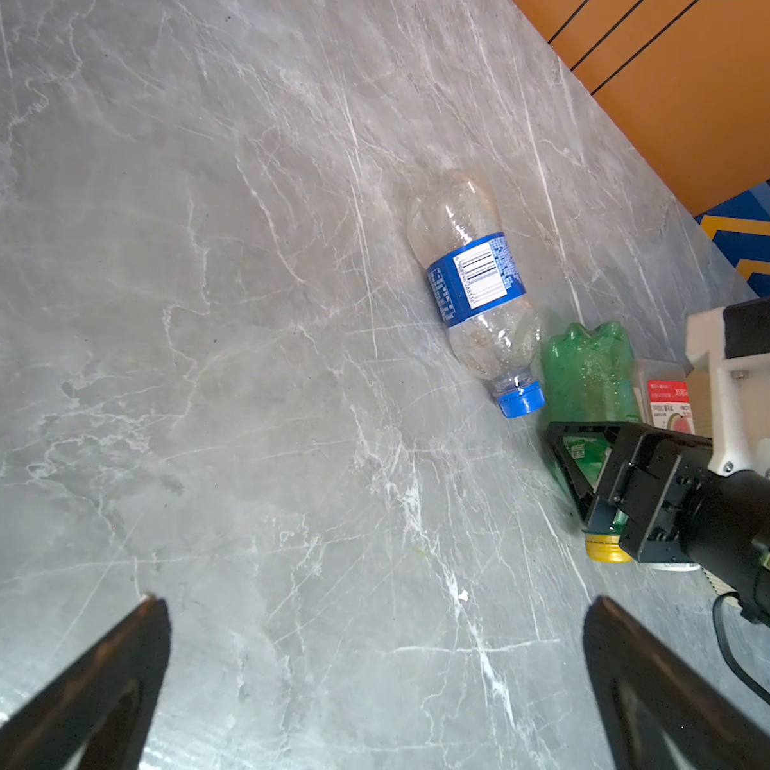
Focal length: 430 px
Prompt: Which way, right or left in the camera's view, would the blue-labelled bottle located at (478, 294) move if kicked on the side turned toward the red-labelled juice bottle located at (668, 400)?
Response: left

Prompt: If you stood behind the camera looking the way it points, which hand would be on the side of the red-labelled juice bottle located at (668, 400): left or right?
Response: right

